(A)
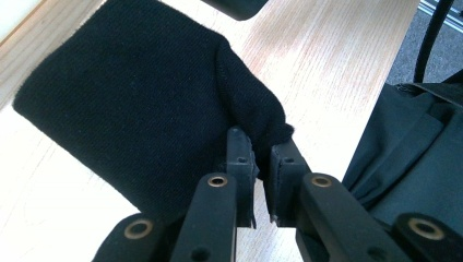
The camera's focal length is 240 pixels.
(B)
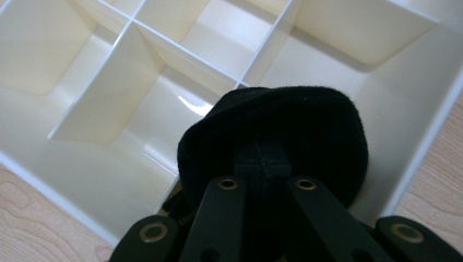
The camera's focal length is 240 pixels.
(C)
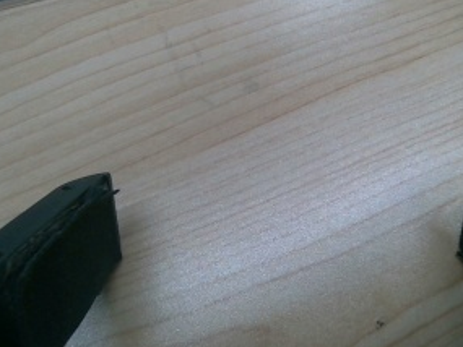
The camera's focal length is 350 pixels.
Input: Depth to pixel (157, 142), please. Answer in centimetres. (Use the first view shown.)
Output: The depth is 8.6 centimetres.
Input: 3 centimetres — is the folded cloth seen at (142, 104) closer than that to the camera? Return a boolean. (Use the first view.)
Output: false
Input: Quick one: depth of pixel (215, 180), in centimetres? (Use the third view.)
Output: It's about 10.7 centimetres away.
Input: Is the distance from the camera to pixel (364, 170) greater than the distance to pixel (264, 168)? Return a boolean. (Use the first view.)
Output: true
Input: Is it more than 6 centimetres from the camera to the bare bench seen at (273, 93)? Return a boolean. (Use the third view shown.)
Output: true
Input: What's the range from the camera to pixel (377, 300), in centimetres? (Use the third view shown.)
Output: Looks like 8.9 centimetres.
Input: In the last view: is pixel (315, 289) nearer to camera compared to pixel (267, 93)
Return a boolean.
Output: true
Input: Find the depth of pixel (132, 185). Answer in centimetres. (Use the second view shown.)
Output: Depth: 11.3 centimetres.
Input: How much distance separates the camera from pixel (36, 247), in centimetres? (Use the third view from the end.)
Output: Depth: 11.0 centimetres.
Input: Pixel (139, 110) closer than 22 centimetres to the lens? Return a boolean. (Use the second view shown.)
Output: true
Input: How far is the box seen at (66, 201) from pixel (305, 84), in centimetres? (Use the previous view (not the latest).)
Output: It comes to 12.9 centimetres.
